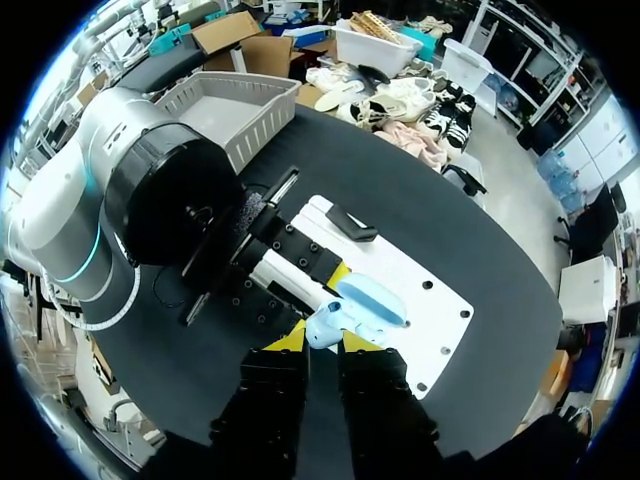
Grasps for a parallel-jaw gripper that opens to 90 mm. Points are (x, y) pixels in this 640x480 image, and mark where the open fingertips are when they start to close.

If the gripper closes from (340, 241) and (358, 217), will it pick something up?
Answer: Yes

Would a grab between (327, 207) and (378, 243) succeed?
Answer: Yes

